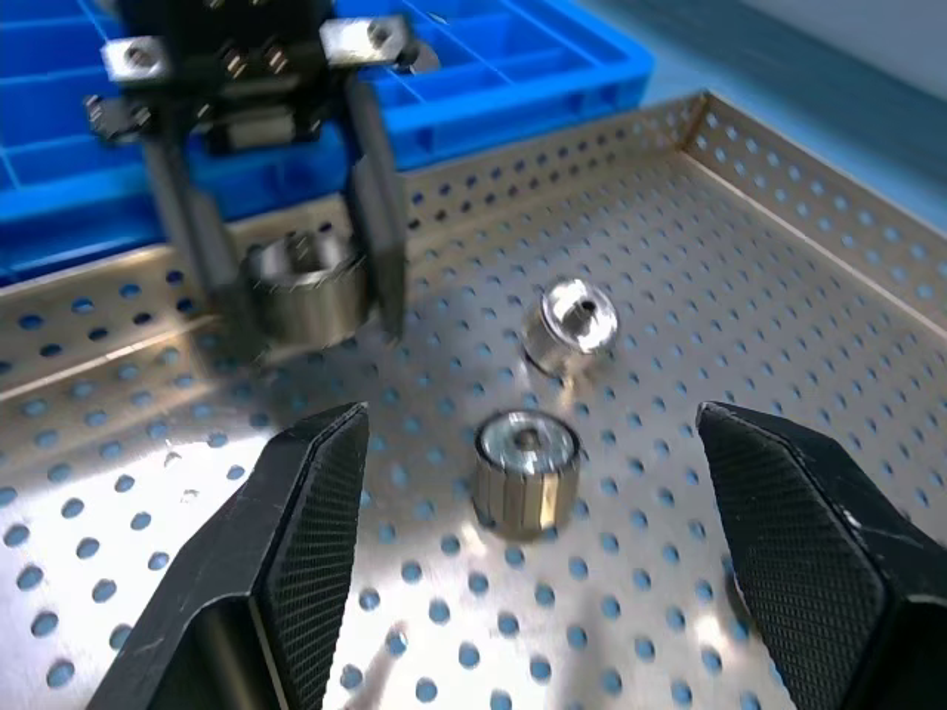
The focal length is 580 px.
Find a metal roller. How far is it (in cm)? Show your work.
Location: (527, 450)
Edge pixels: (477, 471), (578, 475)
Size in pixels = √((578 − 477)² + (475 − 471)²) = 101 px
Physical size ≈ 3.1 cm
Depth = focal length × physical size / size in pixels = 580 × 3.1 / 101 = 17.8 cm
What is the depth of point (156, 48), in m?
0.140
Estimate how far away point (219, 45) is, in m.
0.143
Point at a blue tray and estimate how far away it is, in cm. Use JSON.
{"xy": [530, 67], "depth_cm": 33.9}
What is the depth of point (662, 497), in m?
0.211
